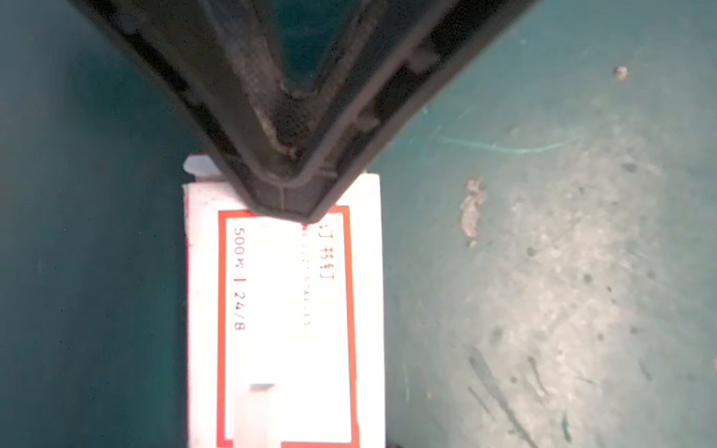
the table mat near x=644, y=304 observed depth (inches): 4.2
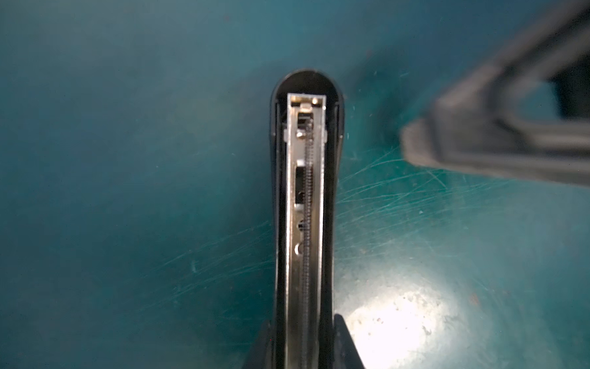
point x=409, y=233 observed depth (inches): 4.6
